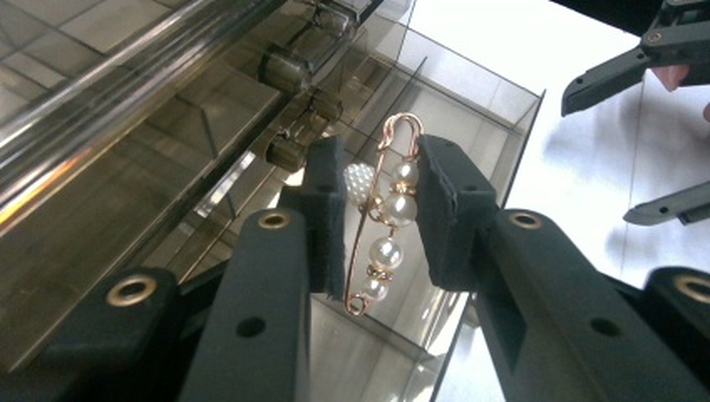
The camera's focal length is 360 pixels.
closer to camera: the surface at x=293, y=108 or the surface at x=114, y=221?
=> the surface at x=114, y=221
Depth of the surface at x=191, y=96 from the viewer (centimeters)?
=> 7.2 cm
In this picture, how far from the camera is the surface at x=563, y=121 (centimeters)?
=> 23.0 cm
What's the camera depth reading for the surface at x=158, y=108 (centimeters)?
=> 6.6 cm
